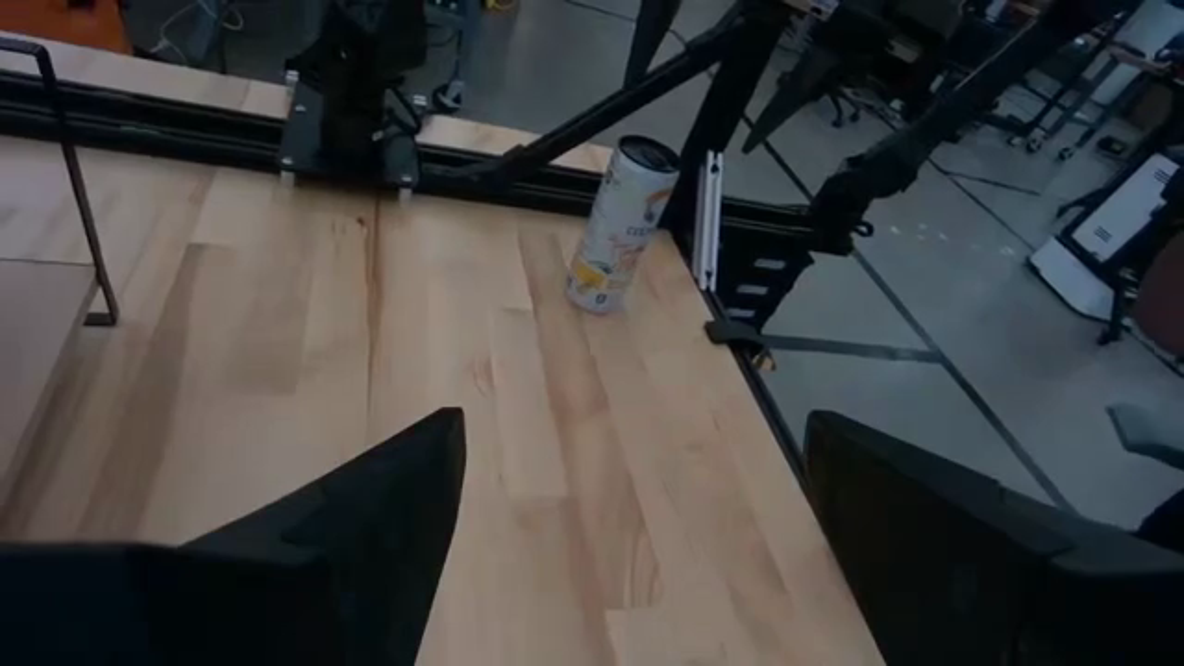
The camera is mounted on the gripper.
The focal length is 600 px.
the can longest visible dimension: 15.8 centimetres
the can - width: 5.4 centimetres
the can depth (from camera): 47.3 centimetres
